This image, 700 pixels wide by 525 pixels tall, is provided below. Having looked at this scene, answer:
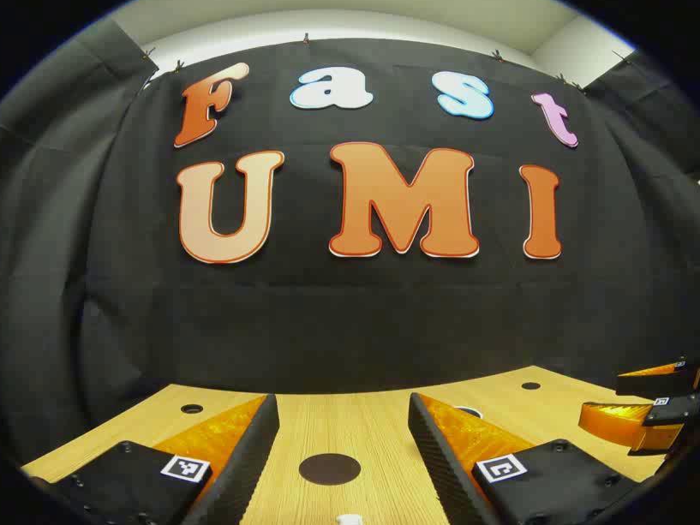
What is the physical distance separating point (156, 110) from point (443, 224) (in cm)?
109.9

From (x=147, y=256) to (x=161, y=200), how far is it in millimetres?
195

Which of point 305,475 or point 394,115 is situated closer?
point 305,475

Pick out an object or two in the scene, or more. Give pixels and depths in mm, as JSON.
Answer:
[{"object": "coaster", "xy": [329, 468], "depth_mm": 300}]

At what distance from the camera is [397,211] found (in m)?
0.67

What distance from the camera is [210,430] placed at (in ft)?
0.29

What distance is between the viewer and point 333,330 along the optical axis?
26.21 inches

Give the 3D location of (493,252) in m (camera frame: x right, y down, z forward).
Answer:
(0.396, -0.038, 0.683)

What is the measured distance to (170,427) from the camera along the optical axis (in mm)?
363

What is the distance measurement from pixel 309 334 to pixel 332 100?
0.76m

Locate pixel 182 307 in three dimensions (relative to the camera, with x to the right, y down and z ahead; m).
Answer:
(-0.461, 0.135, 0.647)

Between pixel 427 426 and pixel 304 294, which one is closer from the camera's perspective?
pixel 427 426

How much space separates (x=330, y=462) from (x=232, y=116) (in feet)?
3.28

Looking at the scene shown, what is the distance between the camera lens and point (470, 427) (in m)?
0.09

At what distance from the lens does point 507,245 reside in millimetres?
682

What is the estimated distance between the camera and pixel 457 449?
0.08m

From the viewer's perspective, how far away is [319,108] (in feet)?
2.26
